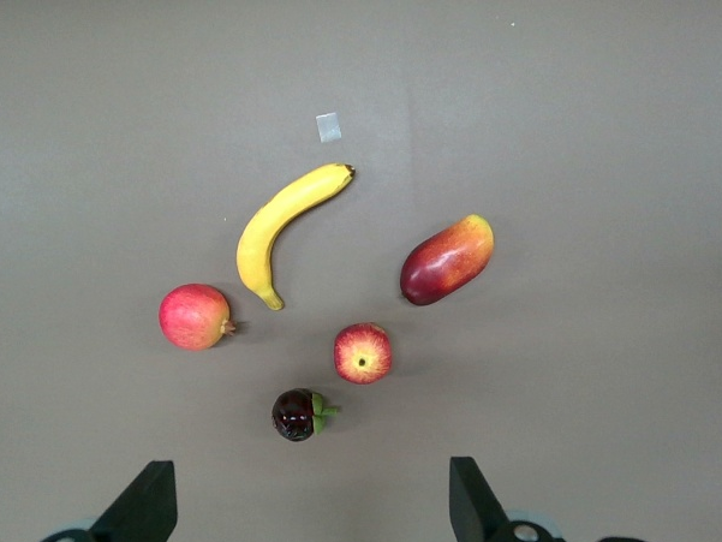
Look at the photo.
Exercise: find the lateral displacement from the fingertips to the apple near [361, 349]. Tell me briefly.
2.7 cm to the right.
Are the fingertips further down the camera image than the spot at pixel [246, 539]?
No.
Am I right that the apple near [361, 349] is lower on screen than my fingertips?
No.
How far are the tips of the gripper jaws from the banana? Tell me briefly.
Estimated at 39.9 cm.
